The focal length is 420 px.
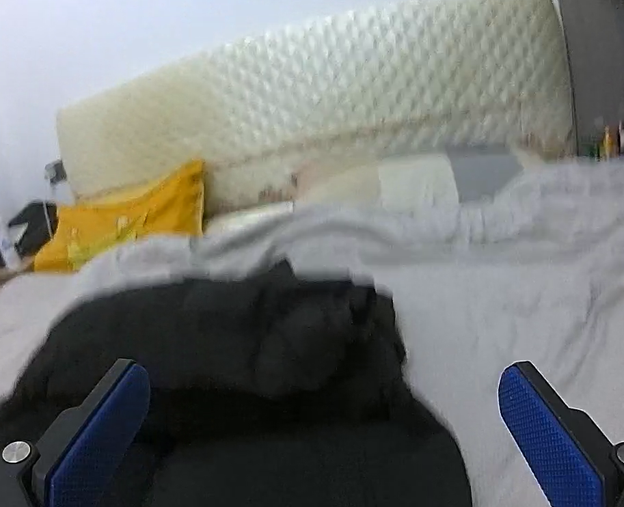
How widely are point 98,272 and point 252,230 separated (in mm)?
368

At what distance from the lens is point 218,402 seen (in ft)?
1.25

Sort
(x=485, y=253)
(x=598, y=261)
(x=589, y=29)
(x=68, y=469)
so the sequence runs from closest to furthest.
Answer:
(x=68, y=469) < (x=598, y=261) < (x=485, y=253) < (x=589, y=29)

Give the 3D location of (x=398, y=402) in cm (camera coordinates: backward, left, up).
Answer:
(-37.2, -8.1, -14.1)

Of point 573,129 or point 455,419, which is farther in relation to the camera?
point 573,129

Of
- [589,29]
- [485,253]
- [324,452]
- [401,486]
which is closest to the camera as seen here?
[401,486]

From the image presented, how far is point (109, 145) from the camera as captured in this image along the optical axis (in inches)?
52.12

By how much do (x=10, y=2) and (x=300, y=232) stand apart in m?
1.68

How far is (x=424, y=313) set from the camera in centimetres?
56.8

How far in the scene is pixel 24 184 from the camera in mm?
1557

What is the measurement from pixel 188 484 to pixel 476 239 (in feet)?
1.93

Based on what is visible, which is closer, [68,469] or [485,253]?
[68,469]

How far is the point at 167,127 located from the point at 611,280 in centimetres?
127.7

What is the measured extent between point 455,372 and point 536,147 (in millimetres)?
964

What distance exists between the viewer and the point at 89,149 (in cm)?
134.2

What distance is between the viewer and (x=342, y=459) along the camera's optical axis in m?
0.34

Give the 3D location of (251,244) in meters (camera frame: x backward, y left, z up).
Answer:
(-0.820, 0.119, 0.017)

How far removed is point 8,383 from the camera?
0.60 metres

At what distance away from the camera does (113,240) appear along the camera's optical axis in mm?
1126

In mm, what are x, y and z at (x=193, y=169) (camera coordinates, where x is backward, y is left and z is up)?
(-1229, 363, 257)

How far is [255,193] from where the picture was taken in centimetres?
130.8

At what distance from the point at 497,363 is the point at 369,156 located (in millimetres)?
813
